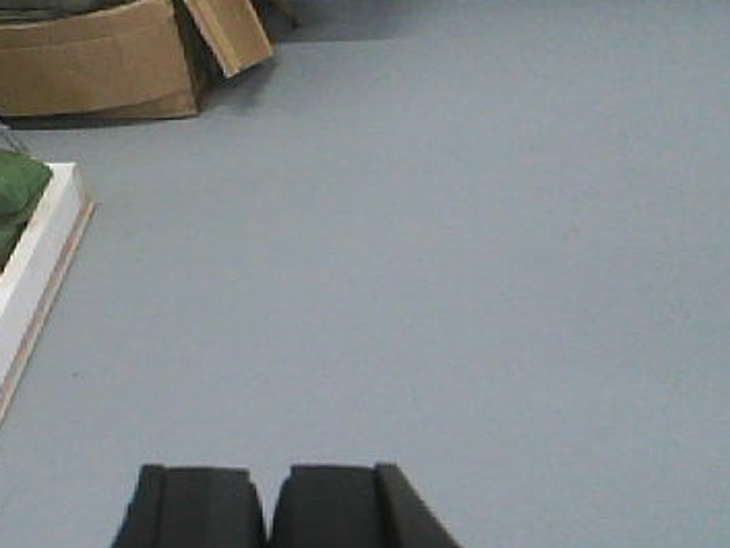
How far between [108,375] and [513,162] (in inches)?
32.20

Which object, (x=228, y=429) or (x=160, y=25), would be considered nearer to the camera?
(x=228, y=429)

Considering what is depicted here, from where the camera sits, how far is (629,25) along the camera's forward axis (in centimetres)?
223.9

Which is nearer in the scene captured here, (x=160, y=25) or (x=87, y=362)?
(x=87, y=362)

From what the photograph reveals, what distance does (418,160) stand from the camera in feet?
6.123

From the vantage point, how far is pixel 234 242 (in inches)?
66.69

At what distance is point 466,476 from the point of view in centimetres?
127.8

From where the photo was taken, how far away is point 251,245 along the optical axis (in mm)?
1686

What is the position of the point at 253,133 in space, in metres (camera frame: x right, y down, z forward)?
(-0.217, -0.273, 1.977)

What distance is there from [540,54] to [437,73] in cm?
21.9

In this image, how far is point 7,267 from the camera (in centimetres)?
150.1

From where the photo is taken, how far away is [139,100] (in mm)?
1986

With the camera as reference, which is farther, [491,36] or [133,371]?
[491,36]

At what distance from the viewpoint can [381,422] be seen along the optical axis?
135.5 centimetres

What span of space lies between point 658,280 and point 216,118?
0.925 m

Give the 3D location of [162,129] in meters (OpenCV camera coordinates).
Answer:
(-0.403, -0.289, 2.014)

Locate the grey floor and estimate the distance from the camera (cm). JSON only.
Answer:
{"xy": [538, 220], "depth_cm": 169.8}

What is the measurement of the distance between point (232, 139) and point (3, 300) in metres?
0.661
